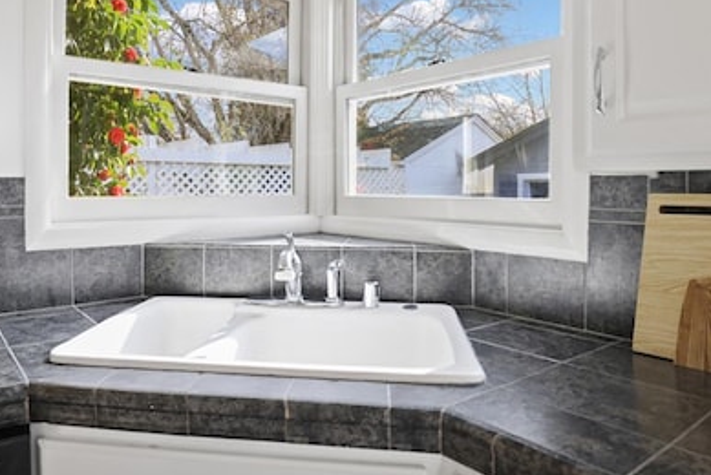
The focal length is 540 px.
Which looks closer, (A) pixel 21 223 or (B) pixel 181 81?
(A) pixel 21 223

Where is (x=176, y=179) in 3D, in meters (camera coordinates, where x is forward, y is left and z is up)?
(1.81, 0.62, 0.20)

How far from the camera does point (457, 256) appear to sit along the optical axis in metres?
1.62

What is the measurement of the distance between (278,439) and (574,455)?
0.45 metres

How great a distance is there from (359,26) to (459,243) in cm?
95

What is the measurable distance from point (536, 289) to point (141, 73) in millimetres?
1345

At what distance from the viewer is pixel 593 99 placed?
42.1 inches

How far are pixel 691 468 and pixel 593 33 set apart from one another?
0.75 m

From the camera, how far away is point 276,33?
203 centimetres

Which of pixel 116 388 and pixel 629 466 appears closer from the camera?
pixel 629 466

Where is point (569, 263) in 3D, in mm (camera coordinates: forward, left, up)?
(1402, -521, -60)

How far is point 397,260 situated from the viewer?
65.0 inches

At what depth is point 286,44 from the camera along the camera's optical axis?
206 centimetres

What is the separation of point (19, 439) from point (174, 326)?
24.0 inches

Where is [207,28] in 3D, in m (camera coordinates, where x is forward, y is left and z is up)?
(1.85, 0.53, 0.75)

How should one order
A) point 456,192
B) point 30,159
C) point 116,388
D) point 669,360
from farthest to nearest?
point 456,192 > point 30,159 > point 669,360 > point 116,388

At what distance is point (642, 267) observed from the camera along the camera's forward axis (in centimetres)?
123

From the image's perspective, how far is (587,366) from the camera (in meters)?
1.14

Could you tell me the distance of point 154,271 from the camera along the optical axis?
167cm

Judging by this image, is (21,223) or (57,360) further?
(21,223)

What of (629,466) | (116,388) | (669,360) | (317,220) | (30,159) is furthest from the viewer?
(317,220)

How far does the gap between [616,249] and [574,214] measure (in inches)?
4.8

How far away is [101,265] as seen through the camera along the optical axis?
5.20 ft
